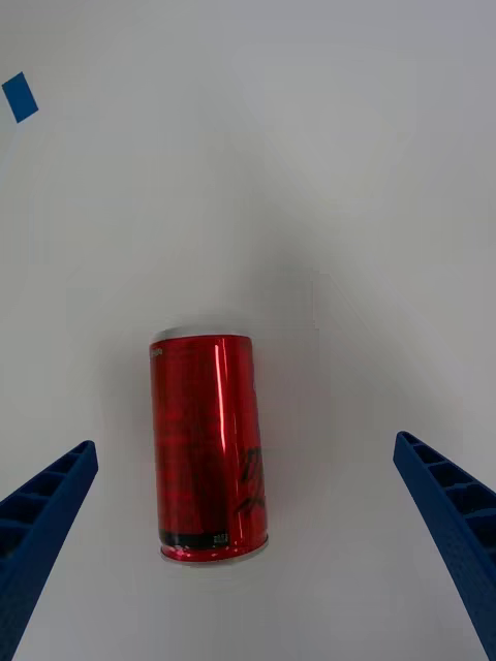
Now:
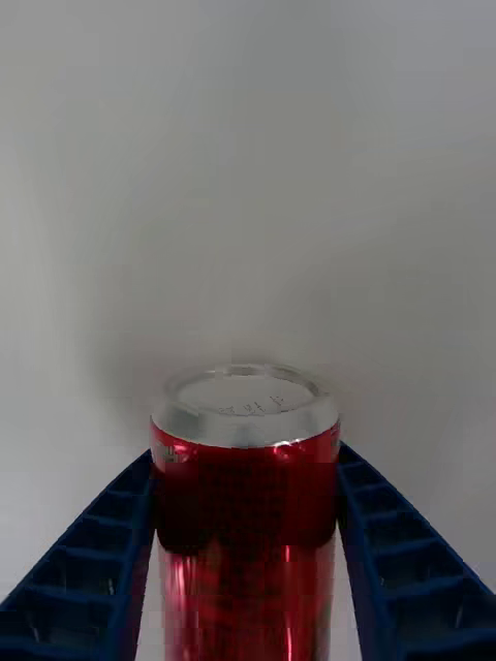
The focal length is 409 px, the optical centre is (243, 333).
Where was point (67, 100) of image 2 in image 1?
[95, 230]
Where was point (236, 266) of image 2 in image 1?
[184, 290]
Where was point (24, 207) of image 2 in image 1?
[72, 284]
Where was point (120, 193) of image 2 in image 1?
[122, 267]
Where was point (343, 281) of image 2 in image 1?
[241, 285]
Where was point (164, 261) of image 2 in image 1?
[147, 296]
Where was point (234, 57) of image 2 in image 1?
[172, 197]
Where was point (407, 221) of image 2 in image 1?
[266, 250]
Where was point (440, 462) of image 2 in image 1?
[320, 377]
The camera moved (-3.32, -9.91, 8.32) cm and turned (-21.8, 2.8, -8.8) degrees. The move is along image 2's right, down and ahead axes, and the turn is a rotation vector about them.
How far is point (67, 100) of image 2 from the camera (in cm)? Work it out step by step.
Same point in image 1: (95, 230)
Lens distortion: small
With the camera's turn undone = (95, 230) rotated by (21.8, -2.8, 8.8) degrees = (73, 1)
Shift in y = 1 - 100 = -99 px
Pixels from centre = 1 - 333 = -332 px
Depth = (focal length * move down - pixels from centre * move ahead) / shift = (409 * (-9.91) - (-332) * 8.32) / (-99) = (-4053.19 - (-2762.24)) / (-99) = -1290.95 / (-99) = 13.0 cm
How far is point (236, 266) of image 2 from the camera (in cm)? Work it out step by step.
Same point in image 1: (184, 290)
Lens distortion: small
With the camera's turn undone = (184, 290) rotated by (21.8, -2.8, 8.8) degrees = (176, 105)
Shift in y = 105 - 266 = -161 px
Pixels from centre = 105 - 333 = -228 px
Depth = (focal length * move down - pixels from centre * move ahead) / shift = (409 * (-9.91) - (-228) * 8.32) / (-161) = (-4053.19 - (-1896.96)) / (-161) = -2156.23 / (-161) = 13.4 cm
